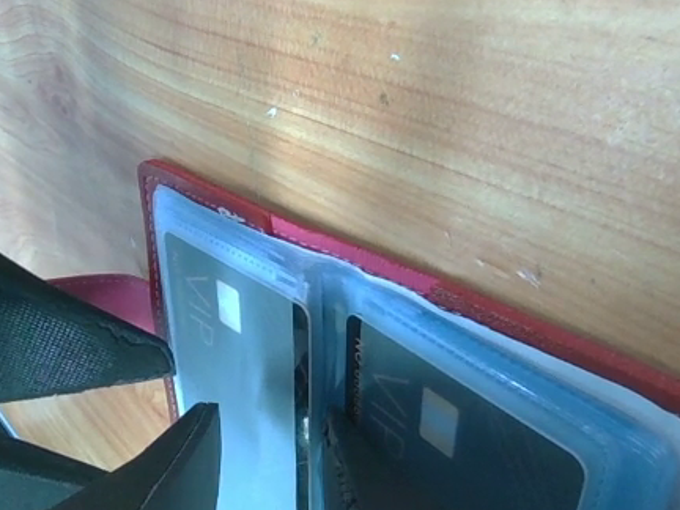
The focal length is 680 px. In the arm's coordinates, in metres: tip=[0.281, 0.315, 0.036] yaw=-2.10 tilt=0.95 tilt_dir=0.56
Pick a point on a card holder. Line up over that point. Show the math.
Card holder: at (597, 405)
Where the gripper would land: (283, 411)
Offset right in the image ≈ 0.064 m
Offset up in the image ≈ 0.033 m
Image right, in the arm's axes = (cos(yaw), sin(yaw)) = (cos(-2.10), sin(-2.10)) = (-0.505, -0.863)
Image up, in the arm's axes = (-sin(yaw), cos(yaw)) = (0.863, -0.505)
Move = offset right × image right + offset up × image up = 0.064 × (-0.505, -0.863) + 0.033 × (0.863, -0.505) = (-0.004, -0.072) m
Goal = tip + move = (0.281, 0.315) + (-0.004, -0.072) = (0.277, 0.243) m
Distance to move = √((-0.004)² + (-0.072)²) = 0.072 m
Lined up before moving (within 0.02 m)? 0.072 ≥ 0.02, so no
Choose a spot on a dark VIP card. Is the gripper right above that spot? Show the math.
Dark VIP card: at (496, 469)
Where the gripper would land: (283, 411)
Offset right in the image ≈ 0.054 m
Offset up in the image ≈ 0.017 m (measured in the arm's xy plane; from this camera angle, the point appears below the landing spot)
Image right, in the arm's axes = (cos(yaw), sin(yaw)) = (cos(-2.10), sin(-2.10)) = (-0.505, -0.863)
Image up, in the arm's axes = (-sin(yaw), cos(yaw)) = (0.863, -0.505)
Move = offset right × image right + offset up × image up = 0.054 × (-0.505, -0.863) + 0.017 × (0.863, -0.505) = (-0.013, -0.055) m
Goal = tip + move = (0.281, 0.315) + (-0.013, -0.055) = (0.268, 0.260) m
Distance to move = √((-0.013)² + (-0.055)²) = 0.057 m
Lined up (within 0.02 m)? 0.057 ≥ 0.02, so no
